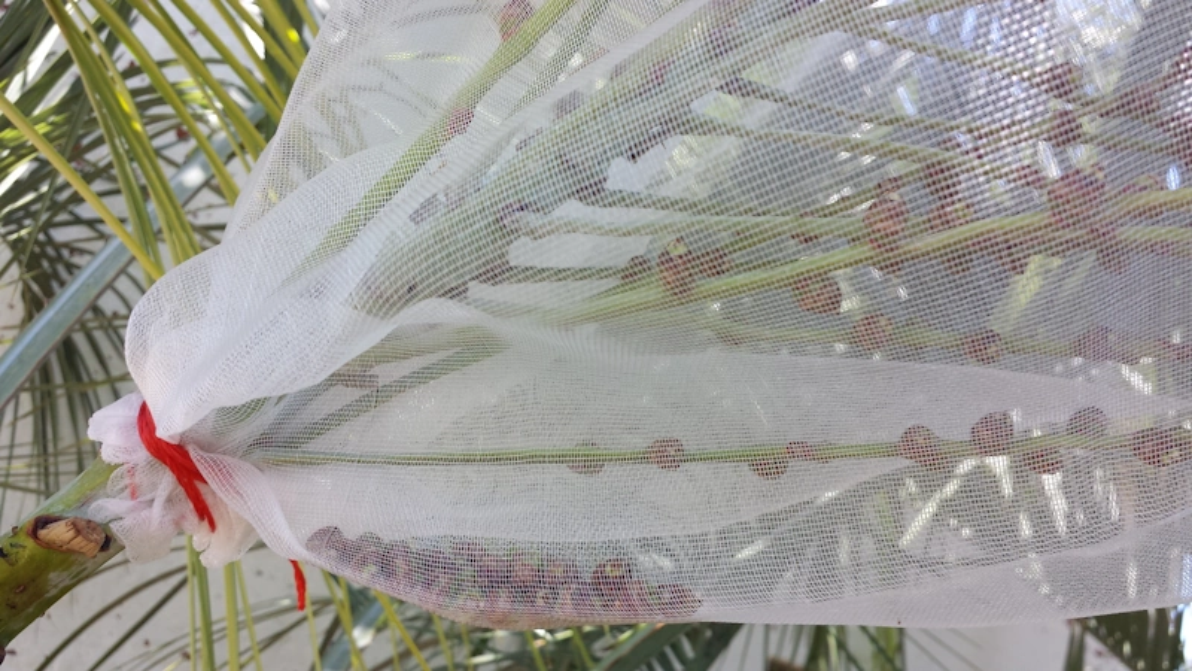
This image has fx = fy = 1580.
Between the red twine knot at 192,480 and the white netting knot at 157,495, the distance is 0.01 m.
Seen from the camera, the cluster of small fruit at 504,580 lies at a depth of 0.40 m.
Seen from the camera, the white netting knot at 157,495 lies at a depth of 0.41 m.
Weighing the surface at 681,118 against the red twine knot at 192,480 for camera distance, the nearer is the surface at 681,118.
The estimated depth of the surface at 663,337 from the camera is 0.38 m.
